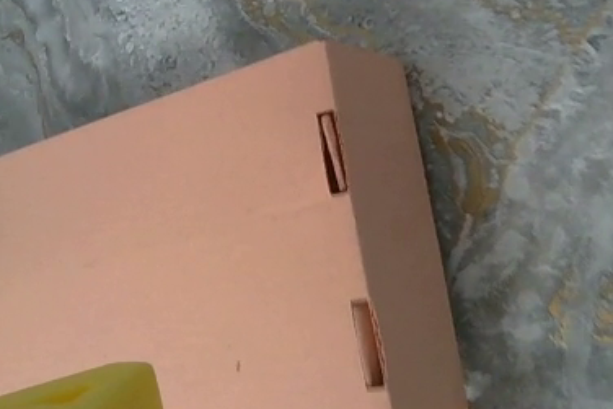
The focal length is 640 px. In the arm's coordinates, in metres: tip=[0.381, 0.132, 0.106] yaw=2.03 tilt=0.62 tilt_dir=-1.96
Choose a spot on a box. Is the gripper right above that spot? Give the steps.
Box: pixel (230, 233)
Going straight down, the gripper lands at: (541, 275)
Gap right in the picture ≈ -0.068 m
Gap up in the picture ≈ 0.015 m
Picture right, in the arm's axes = (cos(yaw), sin(yaw)) = (cos(2.03), sin(2.03)) = (-0.443, 0.896)
Picture up, in the arm's axes = (-sin(yaw), cos(yaw)) = (-0.896, -0.443)
Move = gap right × picture right + gap up × picture up = -0.068 × (-0.443, 0.896) + 0.015 × (-0.896, -0.443) = (0.017, -0.068) m
Target = tip + move = (0.381, 0.132) + (0.017, -0.068) = (0.398, 0.064) m
Length of the move = √(0.017² + (-0.068)²) = 0.070 m
Lined up (within 0.02 m)? 0.070 ≥ 0.02, so no
